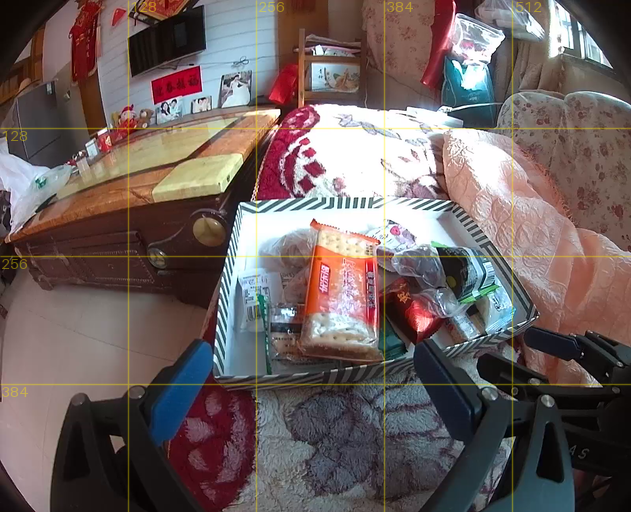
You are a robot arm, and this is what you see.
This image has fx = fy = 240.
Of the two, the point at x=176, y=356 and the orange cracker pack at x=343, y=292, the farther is the point at x=176, y=356.
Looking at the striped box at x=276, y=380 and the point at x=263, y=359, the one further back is the point at x=263, y=359.
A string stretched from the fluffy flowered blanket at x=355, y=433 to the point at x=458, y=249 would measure 6.8 inches.
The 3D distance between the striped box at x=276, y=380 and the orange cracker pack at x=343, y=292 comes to 3.1 inches.
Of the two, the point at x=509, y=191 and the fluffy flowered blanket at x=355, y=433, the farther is the point at x=509, y=191.
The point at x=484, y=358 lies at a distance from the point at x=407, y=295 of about 3.6 inches.
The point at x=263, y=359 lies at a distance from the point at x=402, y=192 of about 12.2 inches.
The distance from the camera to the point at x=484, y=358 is 4.6 inches.
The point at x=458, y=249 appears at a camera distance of 7.1 inches.
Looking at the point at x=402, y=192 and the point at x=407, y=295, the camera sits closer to the point at x=407, y=295.
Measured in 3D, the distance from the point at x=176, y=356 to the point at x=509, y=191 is 34.0 inches.
